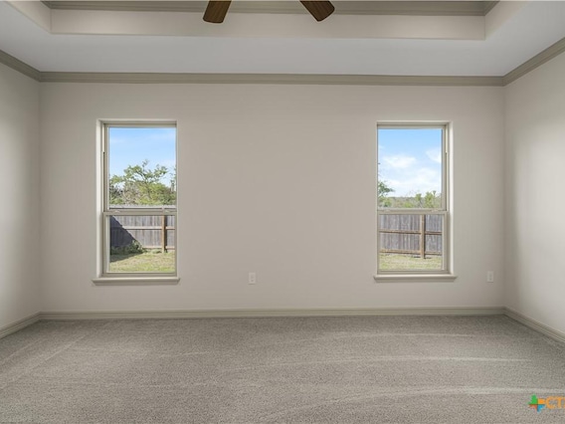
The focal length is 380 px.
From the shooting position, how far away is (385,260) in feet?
14.2

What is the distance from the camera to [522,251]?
3876mm

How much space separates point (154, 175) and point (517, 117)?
3971 millimetres

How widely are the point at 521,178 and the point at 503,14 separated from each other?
1671 millimetres

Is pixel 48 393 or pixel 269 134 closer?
pixel 48 393

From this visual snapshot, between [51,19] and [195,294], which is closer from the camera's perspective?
[51,19]

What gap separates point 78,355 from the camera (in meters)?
3.14

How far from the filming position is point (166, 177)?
434 cm

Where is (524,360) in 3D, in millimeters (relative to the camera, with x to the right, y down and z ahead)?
(1891, 1161, 2912)

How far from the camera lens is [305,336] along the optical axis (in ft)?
11.5

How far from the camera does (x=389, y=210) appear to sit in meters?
4.26

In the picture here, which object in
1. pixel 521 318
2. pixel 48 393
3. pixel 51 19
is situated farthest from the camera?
pixel 521 318

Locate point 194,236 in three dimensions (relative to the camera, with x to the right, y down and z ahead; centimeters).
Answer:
(-95, 26, 416)

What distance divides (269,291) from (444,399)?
7.17 ft

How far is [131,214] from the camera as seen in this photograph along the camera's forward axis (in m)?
4.28

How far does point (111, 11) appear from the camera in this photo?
10.5 ft

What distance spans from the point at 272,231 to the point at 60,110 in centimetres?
260

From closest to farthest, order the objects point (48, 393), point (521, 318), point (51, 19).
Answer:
point (48, 393) < point (51, 19) < point (521, 318)

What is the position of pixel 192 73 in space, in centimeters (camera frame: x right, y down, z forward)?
(-96, -148, 410)

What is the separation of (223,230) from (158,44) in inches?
74.8

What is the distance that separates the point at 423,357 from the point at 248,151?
8.59ft

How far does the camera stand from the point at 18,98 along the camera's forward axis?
3.83 m
